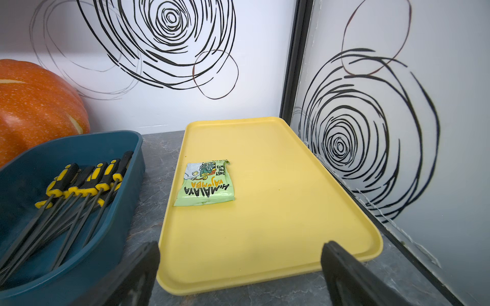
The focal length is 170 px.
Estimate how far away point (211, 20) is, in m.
0.408
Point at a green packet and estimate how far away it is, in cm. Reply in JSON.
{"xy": [206, 186], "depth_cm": 28.6}
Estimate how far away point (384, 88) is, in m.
0.272
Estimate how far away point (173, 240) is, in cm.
21.4
